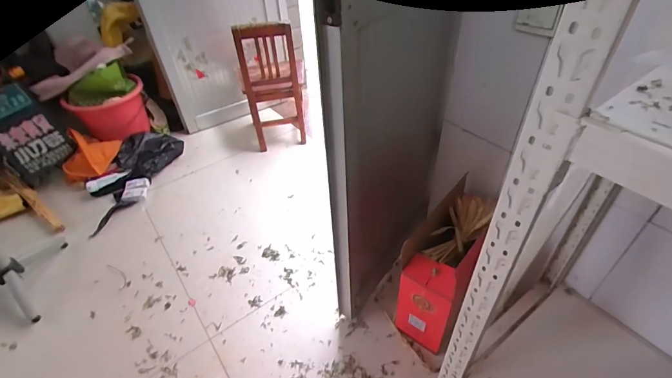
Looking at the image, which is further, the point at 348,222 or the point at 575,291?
the point at 575,291

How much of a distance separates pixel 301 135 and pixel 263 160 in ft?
0.730

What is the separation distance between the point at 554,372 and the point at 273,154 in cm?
137.9

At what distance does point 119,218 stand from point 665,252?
5.422 ft

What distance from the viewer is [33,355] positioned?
1.027 metres

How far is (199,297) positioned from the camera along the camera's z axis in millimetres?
1157

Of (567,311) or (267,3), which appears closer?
(567,311)

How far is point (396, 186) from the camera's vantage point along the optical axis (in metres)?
1.022

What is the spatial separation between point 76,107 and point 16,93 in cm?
22.1

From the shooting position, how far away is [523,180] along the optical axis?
0.428 meters

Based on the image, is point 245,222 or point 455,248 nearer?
point 455,248

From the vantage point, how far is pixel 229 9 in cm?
177.3

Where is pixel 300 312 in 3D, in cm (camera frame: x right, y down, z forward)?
(-10.8, 37.9, 110.4)

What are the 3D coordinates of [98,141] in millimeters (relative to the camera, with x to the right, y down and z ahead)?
(-1108, -221, 1678)

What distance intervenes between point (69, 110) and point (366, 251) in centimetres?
163.9

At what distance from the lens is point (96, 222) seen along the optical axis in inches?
52.73

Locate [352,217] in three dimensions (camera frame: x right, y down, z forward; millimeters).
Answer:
(36, 62, 794)

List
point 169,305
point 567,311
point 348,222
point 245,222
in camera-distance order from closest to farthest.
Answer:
point 348,222
point 567,311
point 169,305
point 245,222

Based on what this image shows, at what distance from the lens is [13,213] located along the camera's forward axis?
145.6 centimetres

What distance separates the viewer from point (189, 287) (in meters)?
1.189

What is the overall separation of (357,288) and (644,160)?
30.60 inches

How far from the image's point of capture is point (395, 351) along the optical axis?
0.995 meters

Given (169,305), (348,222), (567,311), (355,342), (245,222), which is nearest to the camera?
(348,222)
